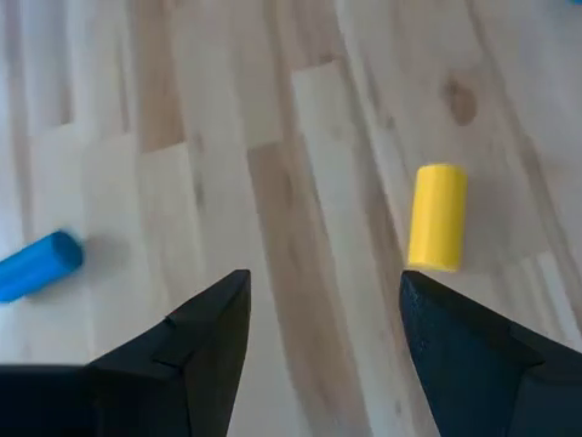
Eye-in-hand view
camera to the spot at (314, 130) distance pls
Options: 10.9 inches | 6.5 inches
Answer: 10.9 inches
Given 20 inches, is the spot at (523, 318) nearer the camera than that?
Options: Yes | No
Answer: Yes
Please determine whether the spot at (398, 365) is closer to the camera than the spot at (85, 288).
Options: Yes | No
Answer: Yes
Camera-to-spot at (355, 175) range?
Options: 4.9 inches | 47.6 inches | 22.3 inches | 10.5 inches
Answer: 10.5 inches
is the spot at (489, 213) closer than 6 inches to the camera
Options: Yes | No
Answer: No
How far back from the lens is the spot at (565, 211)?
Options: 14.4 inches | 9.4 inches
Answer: 9.4 inches
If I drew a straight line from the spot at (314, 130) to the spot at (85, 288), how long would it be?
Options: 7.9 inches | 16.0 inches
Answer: 7.9 inches
